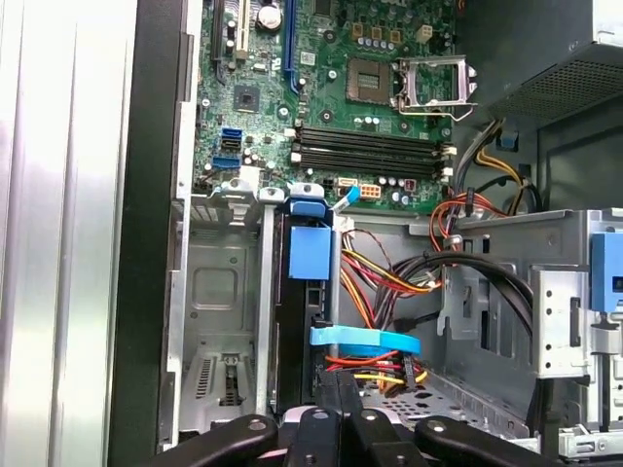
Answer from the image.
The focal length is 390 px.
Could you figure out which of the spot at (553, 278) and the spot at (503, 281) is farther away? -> spot at (503, 281)
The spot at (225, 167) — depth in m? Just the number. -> 0.324
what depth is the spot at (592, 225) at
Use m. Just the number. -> 0.228
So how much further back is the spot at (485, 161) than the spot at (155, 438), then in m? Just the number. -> 0.183
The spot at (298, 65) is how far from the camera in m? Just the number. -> 0.348
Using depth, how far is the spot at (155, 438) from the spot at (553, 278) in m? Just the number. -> 0.222
